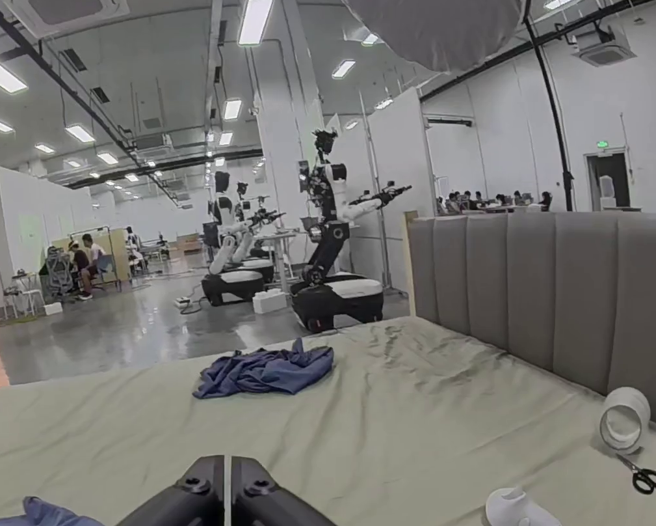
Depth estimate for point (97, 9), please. 259 cm
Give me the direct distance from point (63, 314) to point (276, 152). 462 cm
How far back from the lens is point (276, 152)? 643 cm
